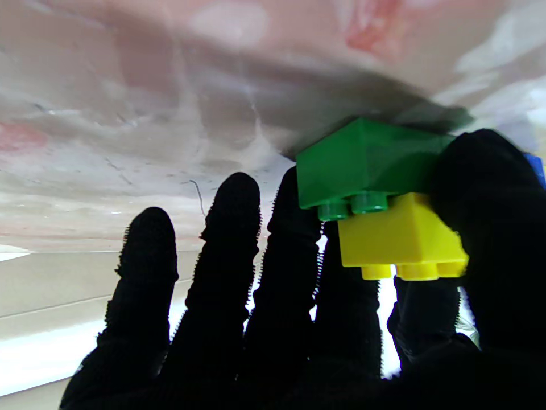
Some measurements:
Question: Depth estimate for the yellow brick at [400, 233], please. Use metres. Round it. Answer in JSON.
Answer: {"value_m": 0.08}

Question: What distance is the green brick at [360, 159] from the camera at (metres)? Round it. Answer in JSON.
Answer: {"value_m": 0.08}

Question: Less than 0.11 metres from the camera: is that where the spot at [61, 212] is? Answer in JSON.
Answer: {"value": false}

